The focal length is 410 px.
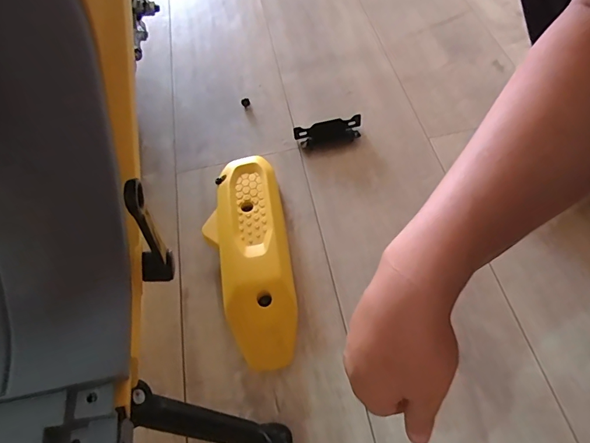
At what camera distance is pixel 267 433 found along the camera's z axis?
434 mm

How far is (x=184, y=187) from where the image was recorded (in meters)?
0.636

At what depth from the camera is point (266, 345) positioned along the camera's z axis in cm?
48.1

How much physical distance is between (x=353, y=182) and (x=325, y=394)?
0.303 meters

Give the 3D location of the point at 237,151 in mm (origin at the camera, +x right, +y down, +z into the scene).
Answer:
(-92, -112, 667)

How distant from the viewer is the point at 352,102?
2.328ft

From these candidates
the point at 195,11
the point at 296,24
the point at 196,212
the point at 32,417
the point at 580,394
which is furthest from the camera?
the point at 195,11

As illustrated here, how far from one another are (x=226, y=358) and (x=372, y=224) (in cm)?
25.9

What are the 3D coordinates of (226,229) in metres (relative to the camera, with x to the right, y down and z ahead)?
(-0.091, 0.011, 0.550)

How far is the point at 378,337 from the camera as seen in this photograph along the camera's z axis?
0.258 meters

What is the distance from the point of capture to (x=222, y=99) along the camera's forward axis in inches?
29.14

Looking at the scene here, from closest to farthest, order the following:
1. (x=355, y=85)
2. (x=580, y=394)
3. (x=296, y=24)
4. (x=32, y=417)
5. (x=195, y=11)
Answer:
(x=32, y=417), (x=580, y=394), (x=355, y=85), (x=296, y=24), (x=195, y=11)

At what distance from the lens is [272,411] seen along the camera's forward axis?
462mm

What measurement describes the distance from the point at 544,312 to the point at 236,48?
0.693 metres

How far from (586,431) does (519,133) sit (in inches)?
13.89

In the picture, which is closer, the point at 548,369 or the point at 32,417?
the point at 32,417

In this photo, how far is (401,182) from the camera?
61.4cm

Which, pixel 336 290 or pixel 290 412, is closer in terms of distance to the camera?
pixel 290 412

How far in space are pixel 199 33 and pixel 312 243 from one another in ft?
1.827

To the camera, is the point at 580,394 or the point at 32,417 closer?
the point at 32,417

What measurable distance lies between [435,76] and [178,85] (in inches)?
18.31

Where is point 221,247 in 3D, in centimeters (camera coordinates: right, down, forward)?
(-9.4, 3.3, 53.4)

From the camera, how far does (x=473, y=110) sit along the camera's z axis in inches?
26.80
